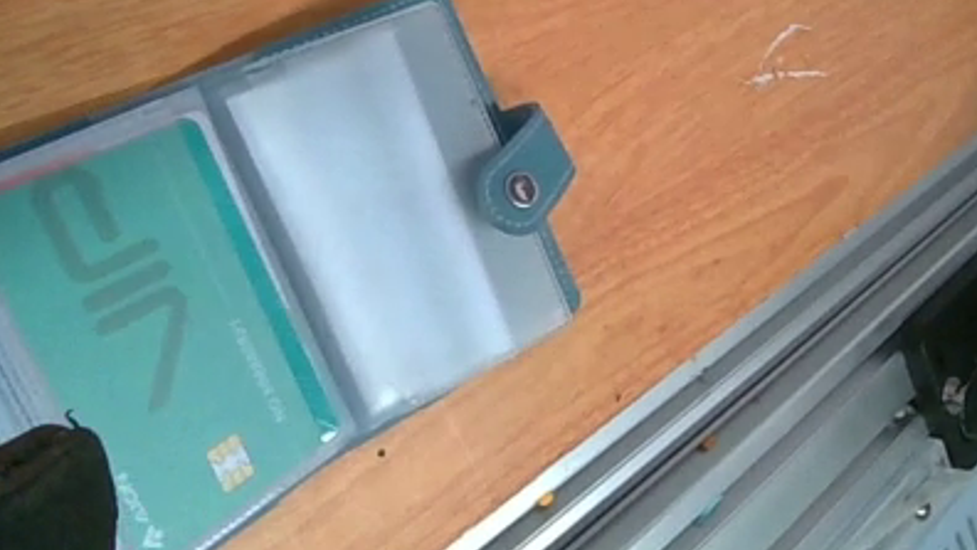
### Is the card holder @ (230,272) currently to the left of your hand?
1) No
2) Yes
2

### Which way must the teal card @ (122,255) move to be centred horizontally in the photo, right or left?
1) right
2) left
1

